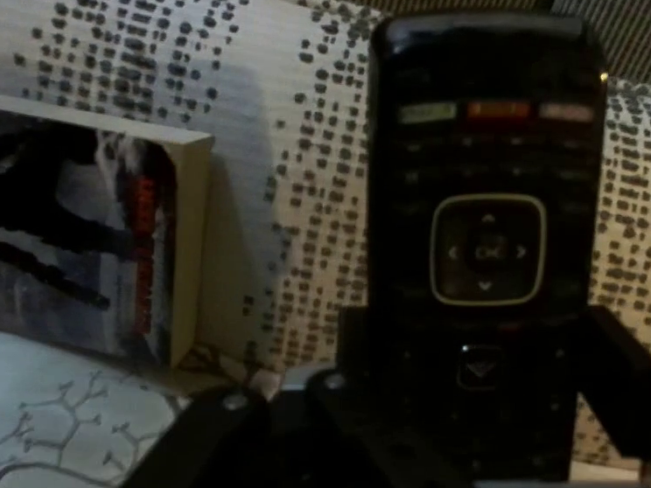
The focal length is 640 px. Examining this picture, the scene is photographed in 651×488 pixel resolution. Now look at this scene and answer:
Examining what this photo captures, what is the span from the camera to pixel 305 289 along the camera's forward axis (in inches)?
12.33

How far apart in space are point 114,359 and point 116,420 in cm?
3.9

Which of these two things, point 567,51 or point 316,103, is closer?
point 567,51

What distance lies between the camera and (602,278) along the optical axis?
308mm

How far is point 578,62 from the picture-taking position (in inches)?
5.47

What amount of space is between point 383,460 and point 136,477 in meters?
0.04

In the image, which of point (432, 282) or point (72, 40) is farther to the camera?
point (72, 40)

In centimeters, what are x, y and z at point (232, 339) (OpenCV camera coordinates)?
(-4.7, 4.9, 32.6)

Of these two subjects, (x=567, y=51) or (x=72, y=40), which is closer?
(x=567, y=51)

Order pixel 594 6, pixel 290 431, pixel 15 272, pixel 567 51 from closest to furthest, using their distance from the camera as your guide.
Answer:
pixel 290 431 < pixel 567 51 < pixel 15 272 < pixel 594 6

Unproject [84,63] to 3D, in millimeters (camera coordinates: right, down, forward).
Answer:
(-107, -81, 297)

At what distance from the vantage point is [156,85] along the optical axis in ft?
0.97

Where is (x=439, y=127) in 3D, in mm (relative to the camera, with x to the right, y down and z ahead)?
(25, -26, 141)

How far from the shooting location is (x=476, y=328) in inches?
5.97

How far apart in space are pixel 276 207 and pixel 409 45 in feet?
0.56

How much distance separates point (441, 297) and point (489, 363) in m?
0.02

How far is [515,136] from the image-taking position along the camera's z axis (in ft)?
0.46

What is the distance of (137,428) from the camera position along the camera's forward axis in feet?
0.91

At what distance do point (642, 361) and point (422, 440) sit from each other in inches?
2.37

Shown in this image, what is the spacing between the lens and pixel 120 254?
28.0 cm

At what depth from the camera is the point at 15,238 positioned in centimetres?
28.8

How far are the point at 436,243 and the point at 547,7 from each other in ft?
1.20

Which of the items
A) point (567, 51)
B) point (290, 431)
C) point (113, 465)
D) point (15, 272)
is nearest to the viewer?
point (290, 431)
